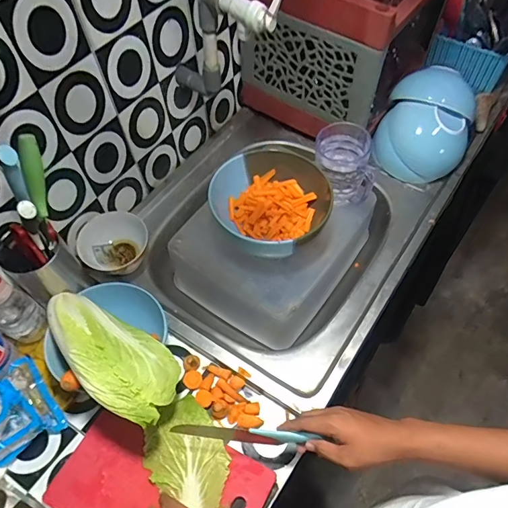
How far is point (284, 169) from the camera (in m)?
0.650
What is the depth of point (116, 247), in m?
0.684
